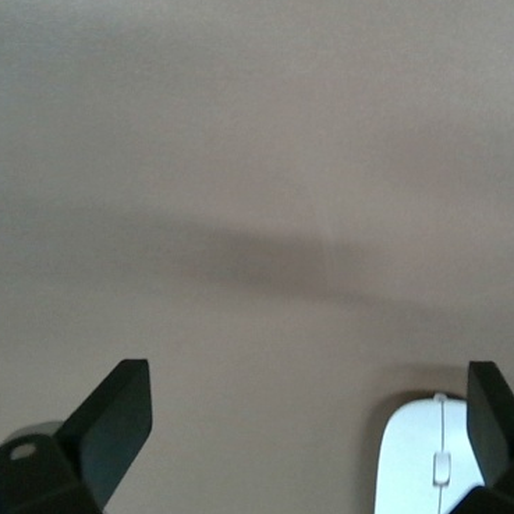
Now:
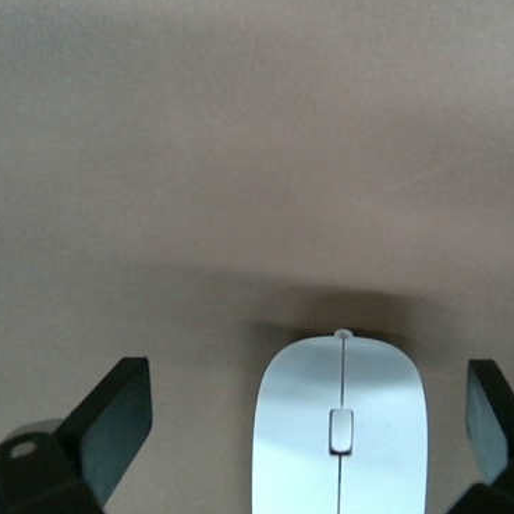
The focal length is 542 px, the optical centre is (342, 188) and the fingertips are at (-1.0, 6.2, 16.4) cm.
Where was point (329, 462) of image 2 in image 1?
[432, 490]
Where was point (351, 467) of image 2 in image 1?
[448, 494]
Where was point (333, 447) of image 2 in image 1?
[436, 480]
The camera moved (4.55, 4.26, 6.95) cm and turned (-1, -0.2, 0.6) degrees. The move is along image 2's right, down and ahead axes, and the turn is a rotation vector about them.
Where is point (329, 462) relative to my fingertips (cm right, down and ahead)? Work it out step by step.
Match in image 1: (432, 490)
Lens distortion: small
With the camera's turn undone = (432, 490) rotated by (1, 0.2, -0.6) degrees = (436, 477)
Shift in x = 436 - 329 = 107 px
Pixels from centre = 436 - 342 = 94 px
Depth = (focal length * move right - pixels from centre * move ahead) / shift = (542 * 4.55 - 94 * 6.95) / 107 = (2466.1 - 653.3) / 107 = 1812.8 / 107 = 16.9 cm
Right of the camera = (x - centre x) * depth / focal length = (329 - 342) * 16.9 / 542 = -0.4 cm
Down from the camera = (y - centre y) * depth / focal length = (462 - 188) * 16.9 / 542 = 8.5 cm
Offset = (right, down, depth) - fingertips = (-0.4, 8.5, 16.9) - (-1.0, 6.2, 16.4) = (0.6, 2.3, 0.5) cm
Would closing now pinch that exact spot? no
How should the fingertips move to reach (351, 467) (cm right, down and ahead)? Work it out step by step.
Match in image 1: (448, 494)
Lens distortion: small
With the camera's turn undone = (448, 494) rotated by (1, 0.2, -0.6) degrees = (452, 481)
Shift in x = 452 - 351 = 101 px
Pixels from centre = 452 - 342 = 110 px
Depth = (focal length * move right - pixels from centre * move ahead) / shift = (542 * 4.55 - 110 * 6.95) / 101 = (2466.1 - 764.5) / 101 = 1701.6 / 101 = 16.8 cm
Right of the camera = (x - centre x) * depth / focal length = (351 - 342) * 16.8 / 542 = 0.3 cm
Down from the camera = (y - centre y) * depth / focal length = (467 - 188) * 16.8 / 542 = 8.6 cm
Offset = (right, down, depth) - fingertips = (0.3, 8.6, 16.8) - (-1.0, 6.2, 16.4) = (1.3, 2.4, 0.4) cm
Would closing now pinch that exact spot? no
